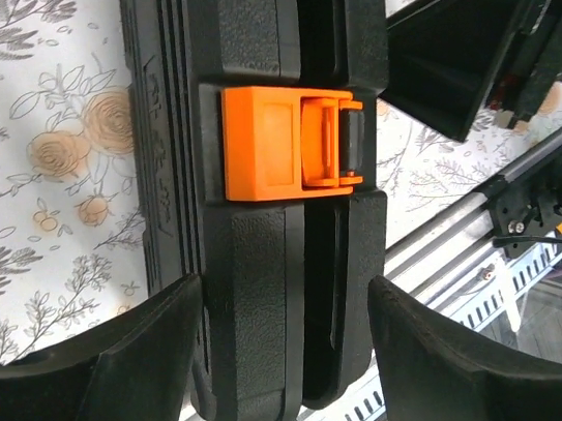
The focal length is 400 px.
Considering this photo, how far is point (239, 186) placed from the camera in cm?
12.9

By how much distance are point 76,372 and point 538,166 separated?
43.9 centimetres

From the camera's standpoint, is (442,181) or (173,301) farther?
(442,181)

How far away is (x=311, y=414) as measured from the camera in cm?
33.1

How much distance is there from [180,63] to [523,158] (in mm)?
375

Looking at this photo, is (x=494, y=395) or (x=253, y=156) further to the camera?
(x=253, y=156)

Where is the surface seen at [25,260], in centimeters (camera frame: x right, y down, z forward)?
(-15.4, 3.0, 24.3)

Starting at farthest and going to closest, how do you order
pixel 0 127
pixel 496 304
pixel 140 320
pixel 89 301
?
pixel 496 304, pixel 89 301, pixel 0 127, pixel 140 320

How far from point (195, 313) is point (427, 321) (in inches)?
3.02

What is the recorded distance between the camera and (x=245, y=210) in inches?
5.20

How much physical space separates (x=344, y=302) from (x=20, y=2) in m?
0.237

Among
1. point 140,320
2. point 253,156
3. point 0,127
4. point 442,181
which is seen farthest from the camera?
point 442,181

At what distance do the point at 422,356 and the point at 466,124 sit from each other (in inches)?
5.12

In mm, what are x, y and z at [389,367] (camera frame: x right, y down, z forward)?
(32, 46, 113)

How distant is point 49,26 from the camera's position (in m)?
0.235

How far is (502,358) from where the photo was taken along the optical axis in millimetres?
69

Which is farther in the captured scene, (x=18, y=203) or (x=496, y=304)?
(x=496, y=304)

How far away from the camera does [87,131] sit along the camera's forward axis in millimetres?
248

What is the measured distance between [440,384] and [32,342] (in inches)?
10.22

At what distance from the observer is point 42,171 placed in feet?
0.793

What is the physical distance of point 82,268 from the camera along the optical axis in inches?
10.04

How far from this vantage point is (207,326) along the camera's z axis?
0.456 ft

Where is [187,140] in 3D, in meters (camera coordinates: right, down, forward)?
(-0.031, -0.023, 0.136)
